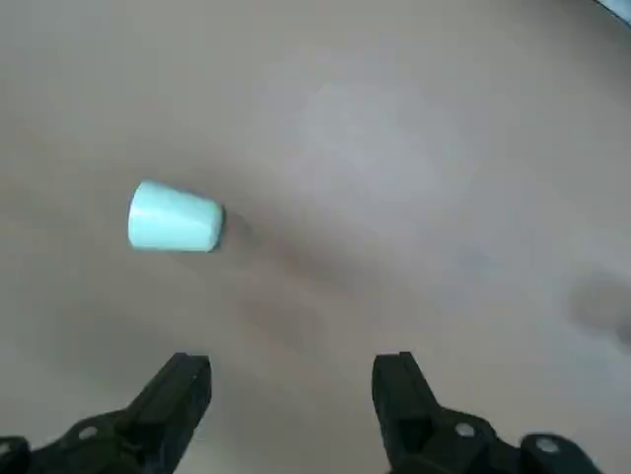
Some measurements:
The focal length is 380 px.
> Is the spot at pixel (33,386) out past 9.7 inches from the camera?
yes
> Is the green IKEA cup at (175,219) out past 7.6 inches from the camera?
yes
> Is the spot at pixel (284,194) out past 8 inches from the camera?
yes
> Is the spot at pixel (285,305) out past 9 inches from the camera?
yes
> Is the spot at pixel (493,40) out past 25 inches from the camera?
no
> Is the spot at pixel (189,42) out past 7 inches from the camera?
yes
